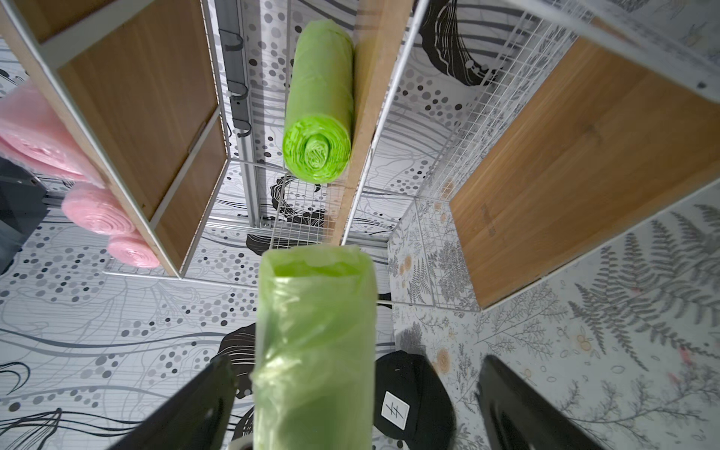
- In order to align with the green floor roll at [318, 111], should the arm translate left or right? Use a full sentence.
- Measured against the claw, the green floor roll at [318, 111] lies left.
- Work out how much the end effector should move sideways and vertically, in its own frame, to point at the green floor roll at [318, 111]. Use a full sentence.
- The alignment correction needed for the green floor roll at [318, 111] in the tool frame is 0.024 metres left and 0.077 metres up.
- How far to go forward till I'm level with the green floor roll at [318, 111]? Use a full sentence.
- Ignoring sideways offset, the green floor roll at [318, 111] is ahead of the fingertips along the gripper's axis by 0.098 metres.
